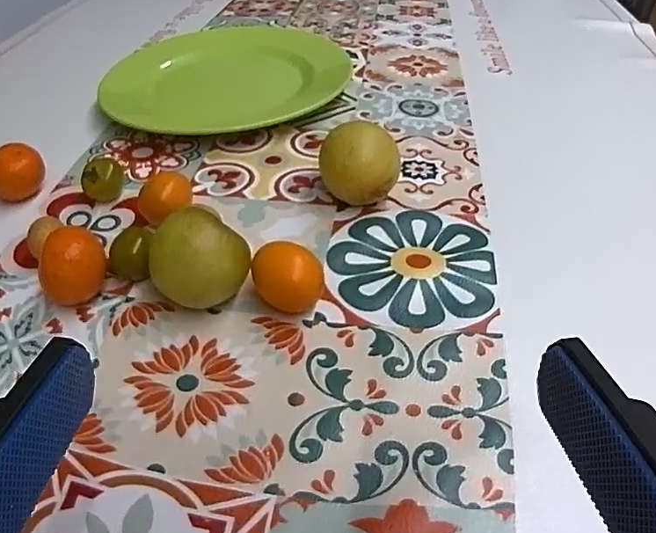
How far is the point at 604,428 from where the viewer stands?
0.084 m

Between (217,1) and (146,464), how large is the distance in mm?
638

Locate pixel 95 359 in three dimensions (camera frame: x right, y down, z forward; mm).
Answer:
(-110, 47, 242)

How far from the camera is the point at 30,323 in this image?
10.04 inches

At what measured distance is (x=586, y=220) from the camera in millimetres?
313

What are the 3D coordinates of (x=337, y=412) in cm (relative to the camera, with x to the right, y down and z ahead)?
(0.4, 6.2, 22.4)

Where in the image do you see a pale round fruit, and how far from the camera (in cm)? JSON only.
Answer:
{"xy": [359, 162], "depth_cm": 29.7}

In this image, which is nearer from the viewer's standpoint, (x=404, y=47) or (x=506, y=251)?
(x=506, y=251)

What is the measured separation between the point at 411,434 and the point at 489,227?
0.474 feet

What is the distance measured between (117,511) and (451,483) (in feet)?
0.424

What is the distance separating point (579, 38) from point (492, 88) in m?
0.221

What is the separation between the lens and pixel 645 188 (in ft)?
1.105

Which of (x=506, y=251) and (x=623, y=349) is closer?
(x=623, y=349)

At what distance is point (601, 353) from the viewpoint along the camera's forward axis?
24.0 cm

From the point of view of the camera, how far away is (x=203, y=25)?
1.906ft

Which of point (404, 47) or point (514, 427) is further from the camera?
point (404, 47)

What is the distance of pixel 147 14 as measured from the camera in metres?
0.629

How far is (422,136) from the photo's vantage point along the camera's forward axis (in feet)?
1.263
